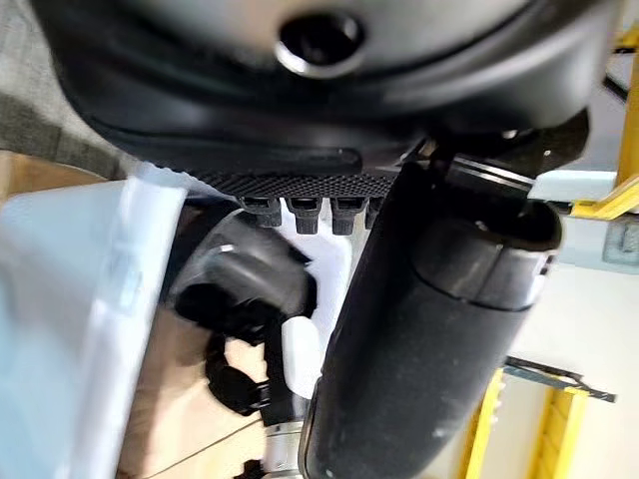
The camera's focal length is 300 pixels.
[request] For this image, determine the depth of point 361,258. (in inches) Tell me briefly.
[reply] Seen from the camera, point 361,258 lies at a depth of 2.8 inches.
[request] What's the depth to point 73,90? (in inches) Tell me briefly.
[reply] Point 73,90 is at a depth of 1.9 inches.
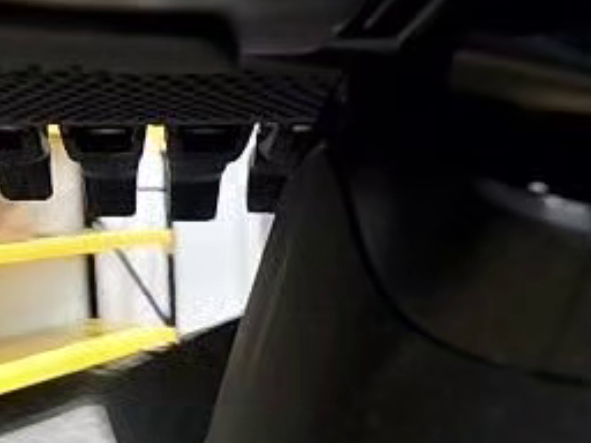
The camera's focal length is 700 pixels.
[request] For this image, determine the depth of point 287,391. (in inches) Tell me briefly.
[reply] Seen from the camera, point 287,391 lies at a depth of 2.7 inches.
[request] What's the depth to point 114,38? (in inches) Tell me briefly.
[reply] Point 114,38 is at a depth of 2.3 inches.
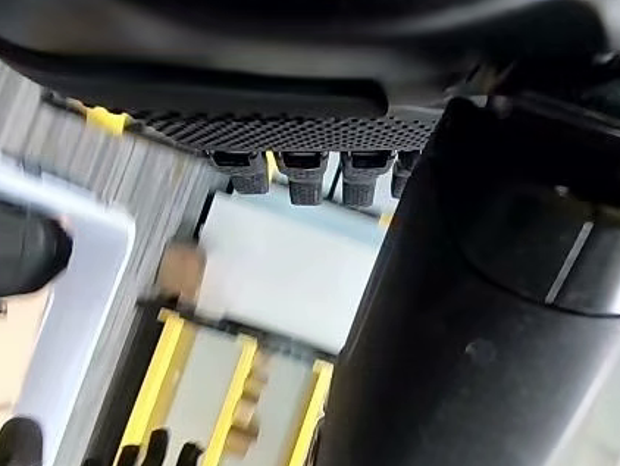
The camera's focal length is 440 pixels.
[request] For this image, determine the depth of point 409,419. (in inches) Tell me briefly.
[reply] Seen from the camera, point 409,419 lies at a depth of 2.5 inches.
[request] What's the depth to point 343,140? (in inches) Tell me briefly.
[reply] Point 343,140 is at a depth of 3.8 inches.
